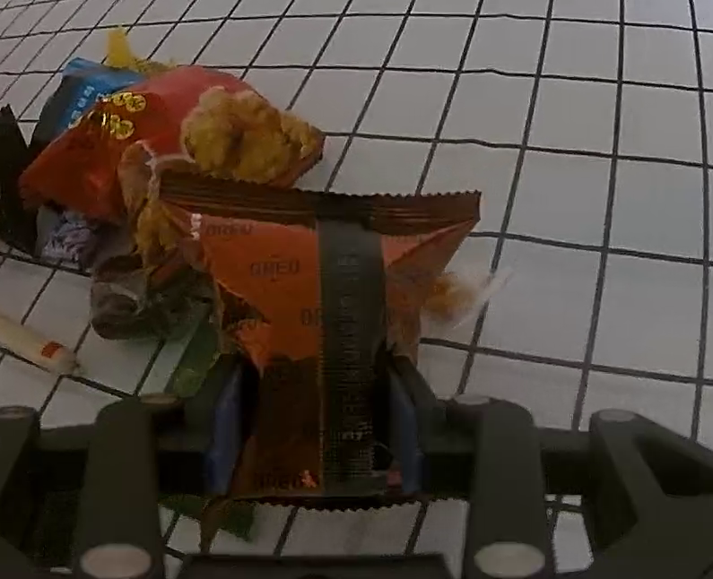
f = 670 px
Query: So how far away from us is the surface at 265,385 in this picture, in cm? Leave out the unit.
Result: 13
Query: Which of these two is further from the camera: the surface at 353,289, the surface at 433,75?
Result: surface at 433,75
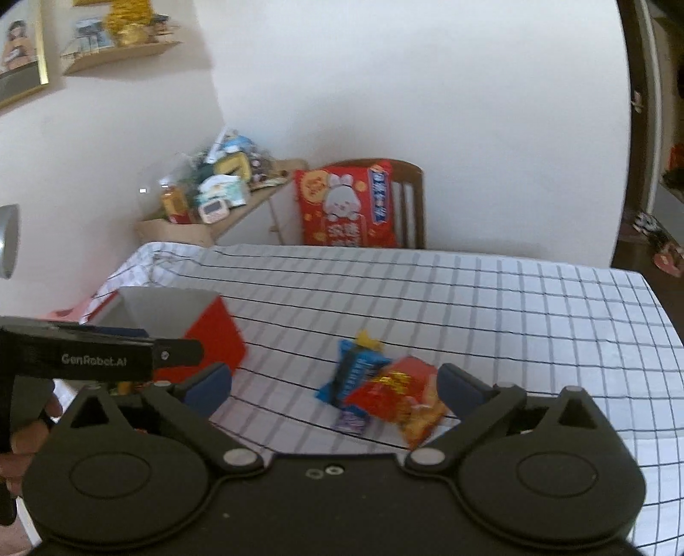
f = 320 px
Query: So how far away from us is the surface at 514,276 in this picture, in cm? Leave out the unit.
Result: 47
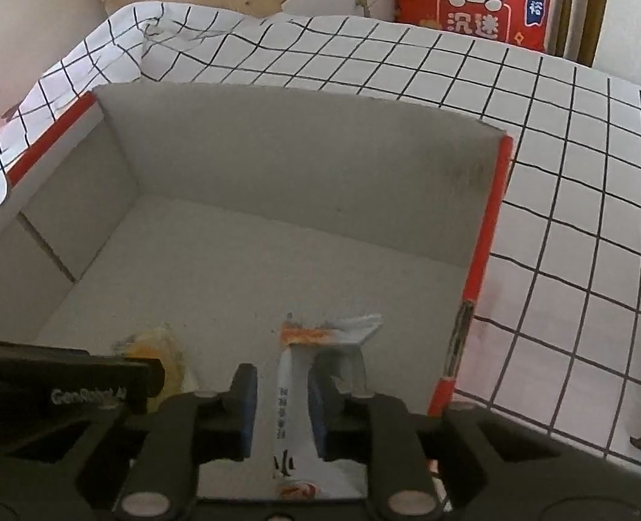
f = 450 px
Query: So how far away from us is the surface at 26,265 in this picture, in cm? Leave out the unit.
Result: 26
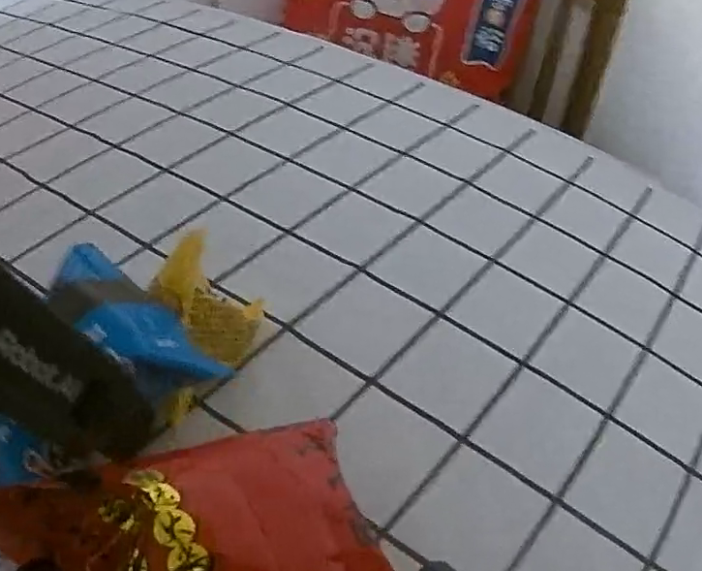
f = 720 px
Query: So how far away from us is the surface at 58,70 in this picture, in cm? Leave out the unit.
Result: 43
